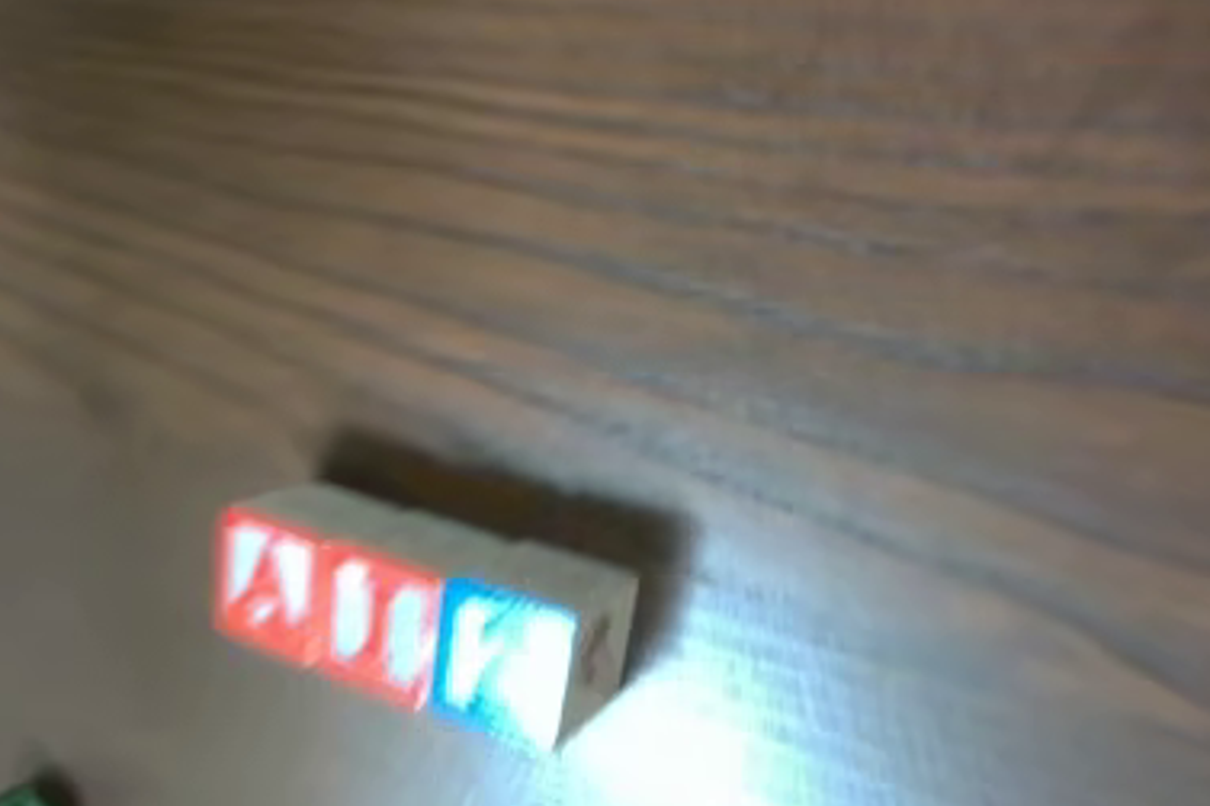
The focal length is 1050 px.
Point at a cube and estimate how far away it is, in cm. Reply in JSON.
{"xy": [537, 618], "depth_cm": 19.7}
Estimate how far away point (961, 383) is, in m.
0.177
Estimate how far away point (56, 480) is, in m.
0.314
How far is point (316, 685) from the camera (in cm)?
27.5
